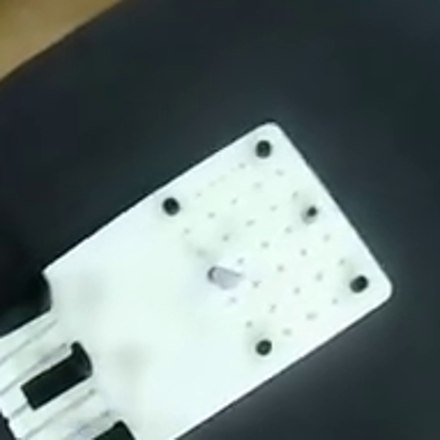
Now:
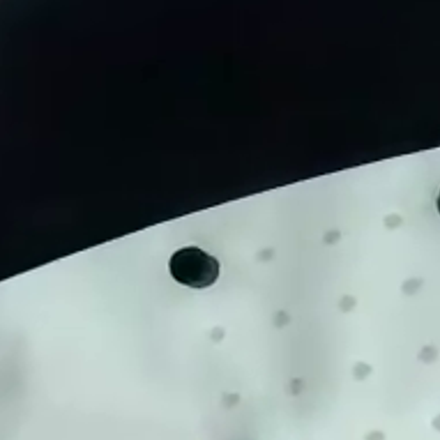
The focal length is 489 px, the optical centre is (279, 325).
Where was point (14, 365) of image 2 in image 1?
[94, 284]
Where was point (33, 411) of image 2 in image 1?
[111, 300]
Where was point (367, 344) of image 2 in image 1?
[249, 212]
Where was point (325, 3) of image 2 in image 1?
[186, 81]
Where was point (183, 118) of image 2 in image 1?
[139, 151]
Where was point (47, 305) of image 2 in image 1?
[104, 249]
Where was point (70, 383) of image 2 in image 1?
[128, 278]
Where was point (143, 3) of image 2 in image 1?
[93, 99]
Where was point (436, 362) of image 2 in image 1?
[278, 210]
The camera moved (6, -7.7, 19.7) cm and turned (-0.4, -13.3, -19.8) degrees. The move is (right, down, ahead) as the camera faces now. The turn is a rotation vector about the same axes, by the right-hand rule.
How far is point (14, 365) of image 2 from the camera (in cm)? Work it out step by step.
In image 1: (94, 284)
Lens distortion: too large to triangulate
Estimated depth ≈ 16.0 cm
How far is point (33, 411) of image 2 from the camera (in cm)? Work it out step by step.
In image 1: (111, 300)
Lens distortion: too large to triangulate
Estimated depth ≈ 15.7 cm
